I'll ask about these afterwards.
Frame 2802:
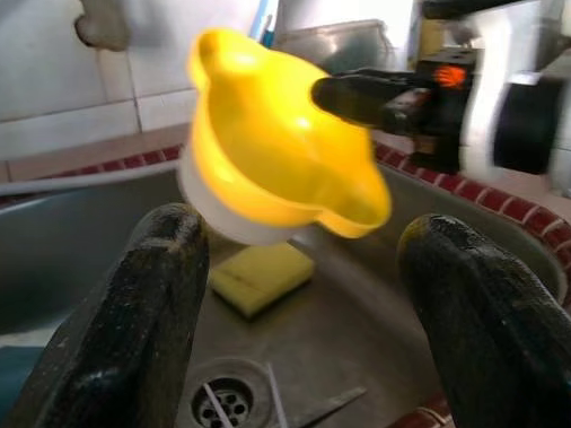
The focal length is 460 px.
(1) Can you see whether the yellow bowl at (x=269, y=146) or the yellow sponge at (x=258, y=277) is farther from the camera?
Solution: yellow sponge
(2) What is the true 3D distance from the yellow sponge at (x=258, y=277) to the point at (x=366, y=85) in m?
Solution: 0.294
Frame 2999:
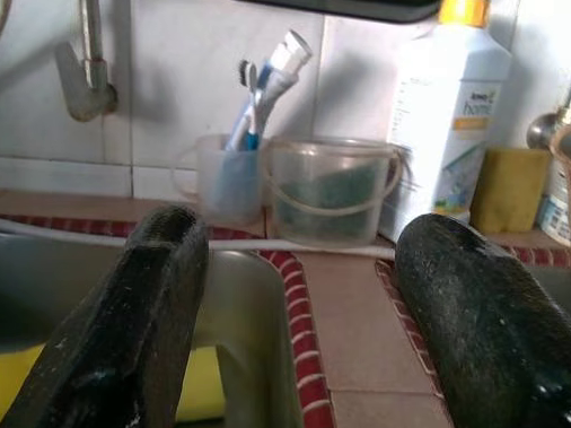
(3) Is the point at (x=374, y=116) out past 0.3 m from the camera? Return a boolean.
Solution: true
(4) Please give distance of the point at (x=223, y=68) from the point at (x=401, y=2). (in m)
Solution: 0.180
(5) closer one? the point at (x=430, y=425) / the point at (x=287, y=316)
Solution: point at (x=430, y=425)
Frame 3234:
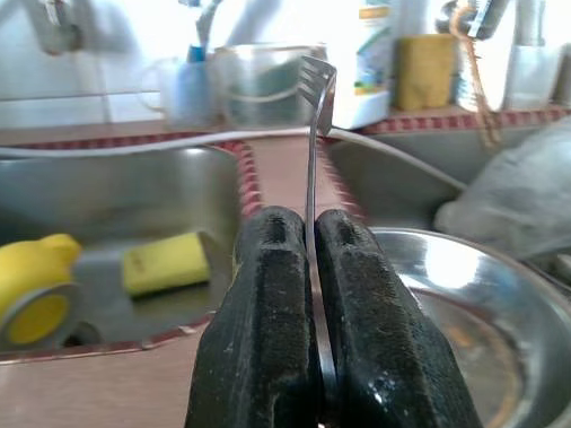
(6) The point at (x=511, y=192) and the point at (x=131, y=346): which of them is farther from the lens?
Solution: point at (x=511, y=192)
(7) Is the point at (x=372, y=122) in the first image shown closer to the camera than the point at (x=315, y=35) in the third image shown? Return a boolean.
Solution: true
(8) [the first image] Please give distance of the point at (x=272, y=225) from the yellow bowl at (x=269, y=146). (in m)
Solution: 0.076
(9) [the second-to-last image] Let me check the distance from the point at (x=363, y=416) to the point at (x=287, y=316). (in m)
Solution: 0.106
